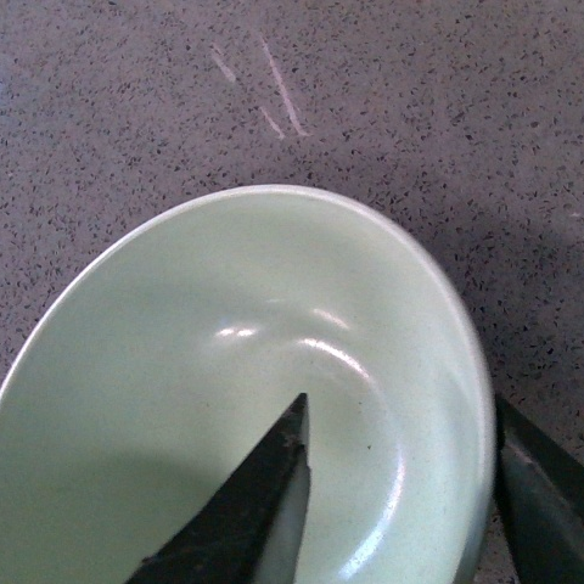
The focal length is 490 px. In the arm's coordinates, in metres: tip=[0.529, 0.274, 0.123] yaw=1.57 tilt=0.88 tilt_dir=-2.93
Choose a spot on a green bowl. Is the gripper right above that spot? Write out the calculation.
Green bowl: pixel (254, 297)
Going straight down, the gripper lands at: (412, 423)
Error right in the image ~ -0.048 m
Error up in the image ~ 0.039 m
Image right, in the arm's axes = (cos(yaw), sin(yaw)) = (cos(1.57), sin(1.57)) = (0.001, 1.000)
Image up, in the arm's axes = (-sin(yaw), cos(yaw)) = (-1.000, 0.001)
Move = error right * image right + error up * image up = -0.048 * (0.001, 1.000) + 0.039 * (-1.000, 0.001) = (-0.039, -0.048) m
New position = tip + move = (0.529, 0.274) + (-0.039, -0.048) = (0.490, 0.226) m
Distance to move = sqrt((-0.039)**2 + (-0.048)**2) = 0.062 m
Lined up (within 0.02 m)? 0.062 >= 0.02, so no
